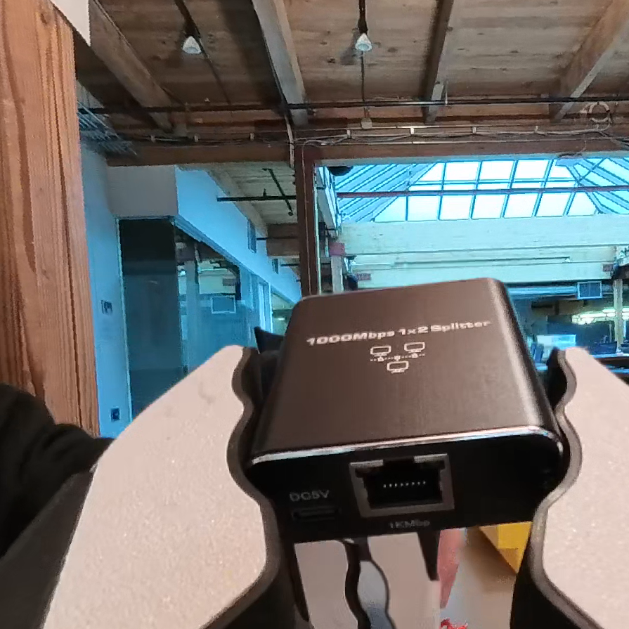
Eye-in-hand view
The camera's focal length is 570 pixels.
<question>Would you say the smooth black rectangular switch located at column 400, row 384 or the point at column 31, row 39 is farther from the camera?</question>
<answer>point at column 31, row 39</answer>
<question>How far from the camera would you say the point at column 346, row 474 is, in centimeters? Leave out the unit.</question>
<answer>9.2</answer>
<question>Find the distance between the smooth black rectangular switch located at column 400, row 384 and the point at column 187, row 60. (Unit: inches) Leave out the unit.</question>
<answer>214.9</answer>
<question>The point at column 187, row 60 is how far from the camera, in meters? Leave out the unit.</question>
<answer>5.099</answer>
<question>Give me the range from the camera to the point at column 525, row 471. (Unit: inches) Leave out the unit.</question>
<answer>3.5</answer>
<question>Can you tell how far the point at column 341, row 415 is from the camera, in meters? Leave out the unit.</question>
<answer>0.098</answer>
